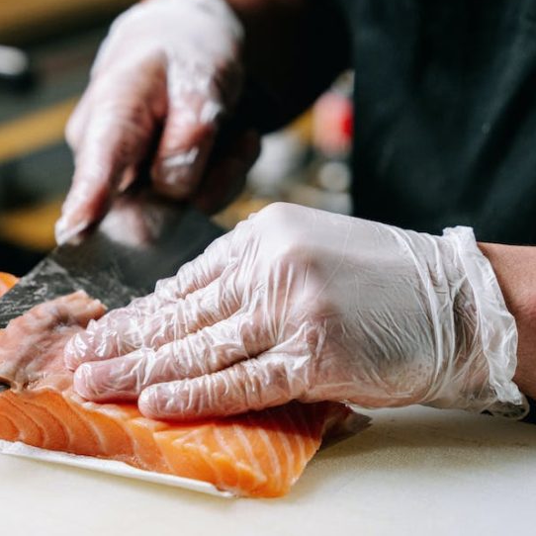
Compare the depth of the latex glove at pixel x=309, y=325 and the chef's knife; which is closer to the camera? It's the latex glove.
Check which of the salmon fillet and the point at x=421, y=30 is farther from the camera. I'd go with the point at x=421, y=30.
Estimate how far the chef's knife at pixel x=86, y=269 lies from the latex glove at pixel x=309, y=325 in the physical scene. Estimated: 0.137 m.
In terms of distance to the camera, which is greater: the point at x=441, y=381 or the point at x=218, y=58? the point at x=218, y=58
